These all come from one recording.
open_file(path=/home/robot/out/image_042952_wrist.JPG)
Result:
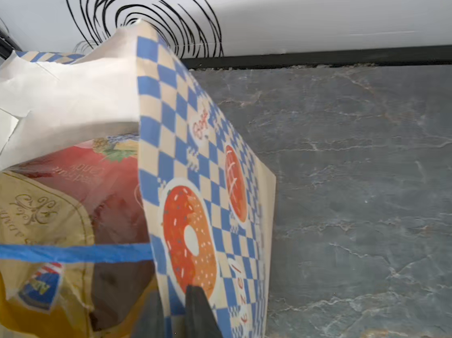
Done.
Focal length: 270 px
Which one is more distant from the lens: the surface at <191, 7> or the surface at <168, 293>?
The surface at <191, 7>.
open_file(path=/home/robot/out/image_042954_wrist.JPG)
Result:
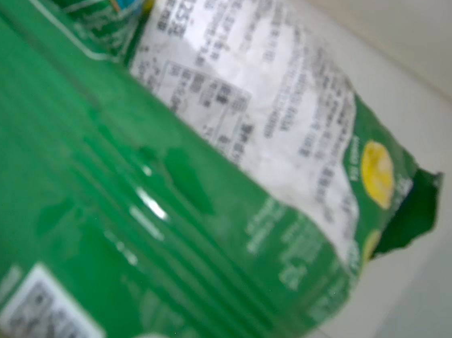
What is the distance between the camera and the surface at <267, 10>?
6.1 cm.
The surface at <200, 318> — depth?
5.3 cm.
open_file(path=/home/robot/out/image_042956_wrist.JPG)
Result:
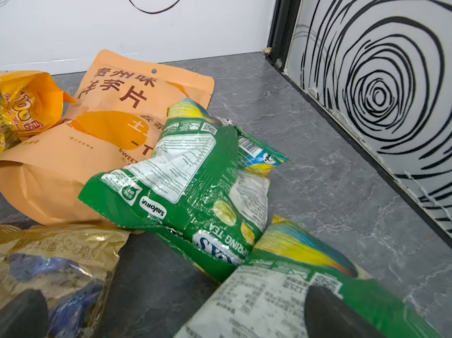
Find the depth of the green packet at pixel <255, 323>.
13.0 cm.
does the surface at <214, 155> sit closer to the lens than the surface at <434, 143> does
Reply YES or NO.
YES.
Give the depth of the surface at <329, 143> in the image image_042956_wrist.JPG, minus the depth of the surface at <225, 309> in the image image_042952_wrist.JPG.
19.0 cm.
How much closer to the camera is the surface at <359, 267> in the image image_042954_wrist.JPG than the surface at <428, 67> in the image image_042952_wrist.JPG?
29.2 cm.
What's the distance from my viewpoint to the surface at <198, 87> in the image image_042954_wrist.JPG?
5.4 cm.
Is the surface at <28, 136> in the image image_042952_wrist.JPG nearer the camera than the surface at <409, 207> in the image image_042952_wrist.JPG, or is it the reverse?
The surface at <28, 136> in the image image_042952_wrist.JPG.
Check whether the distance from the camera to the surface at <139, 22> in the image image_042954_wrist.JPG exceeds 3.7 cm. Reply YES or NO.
YES.
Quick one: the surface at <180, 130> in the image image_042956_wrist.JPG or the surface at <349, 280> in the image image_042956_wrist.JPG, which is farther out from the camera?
The surface at <180, 130> in the image image_042956_wrist.JPG.
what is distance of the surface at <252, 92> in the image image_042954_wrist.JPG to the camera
5.7 cm.
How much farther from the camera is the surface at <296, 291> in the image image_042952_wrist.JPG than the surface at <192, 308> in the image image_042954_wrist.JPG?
26.9 cm.
